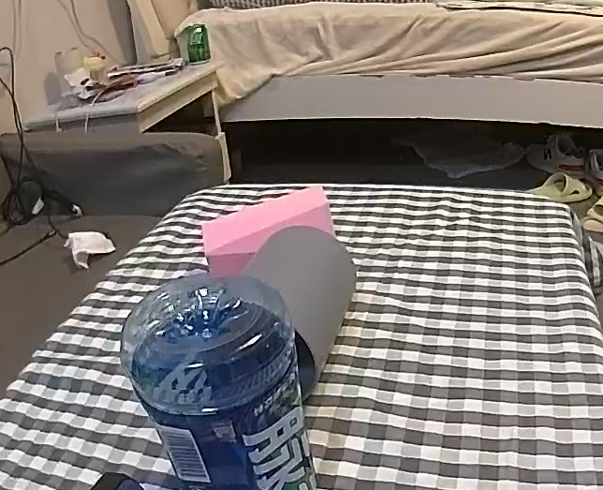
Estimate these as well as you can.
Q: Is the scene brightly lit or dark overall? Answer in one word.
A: Bright
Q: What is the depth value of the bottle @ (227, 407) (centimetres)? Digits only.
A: 20.5
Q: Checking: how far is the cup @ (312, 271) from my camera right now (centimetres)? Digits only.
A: 33.7
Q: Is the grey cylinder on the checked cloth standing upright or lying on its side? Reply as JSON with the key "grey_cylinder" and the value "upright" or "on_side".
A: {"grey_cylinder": "on_side"}
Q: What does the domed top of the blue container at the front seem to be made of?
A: Clear plastic
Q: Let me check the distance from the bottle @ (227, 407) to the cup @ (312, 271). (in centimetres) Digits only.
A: 14.2
